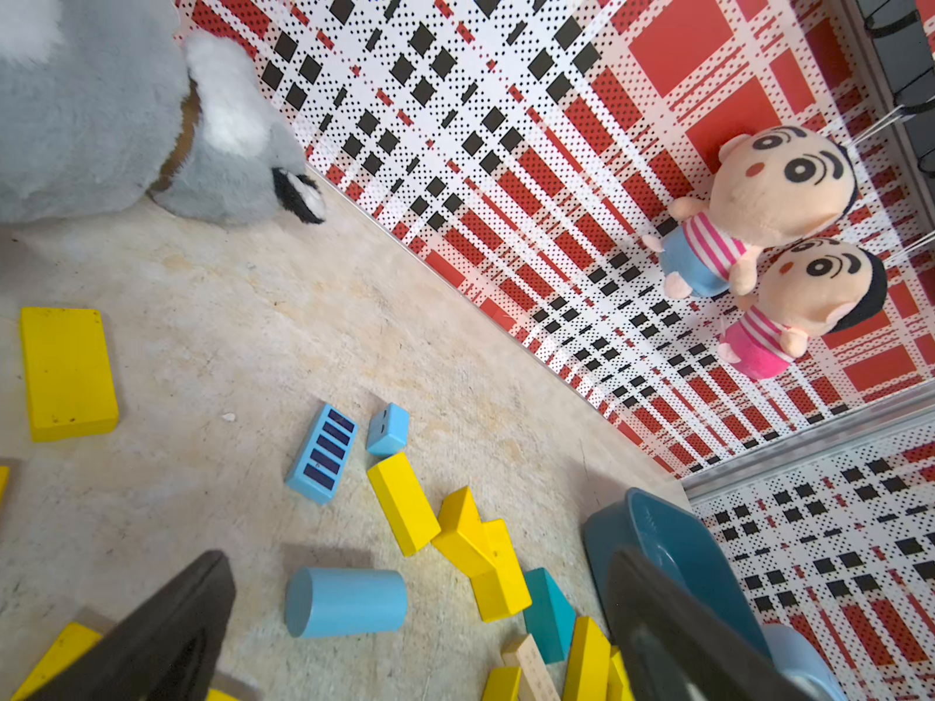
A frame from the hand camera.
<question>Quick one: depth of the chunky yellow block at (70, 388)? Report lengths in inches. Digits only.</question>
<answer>7.2</answer>
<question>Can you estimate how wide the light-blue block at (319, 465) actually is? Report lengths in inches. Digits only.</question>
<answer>1.2</answer>
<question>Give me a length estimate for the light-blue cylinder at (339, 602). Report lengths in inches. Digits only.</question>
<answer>2.6</answer>
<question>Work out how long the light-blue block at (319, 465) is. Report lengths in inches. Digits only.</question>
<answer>2.2</answer>
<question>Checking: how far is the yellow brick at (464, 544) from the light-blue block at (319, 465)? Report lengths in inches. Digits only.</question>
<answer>4.7</answer>
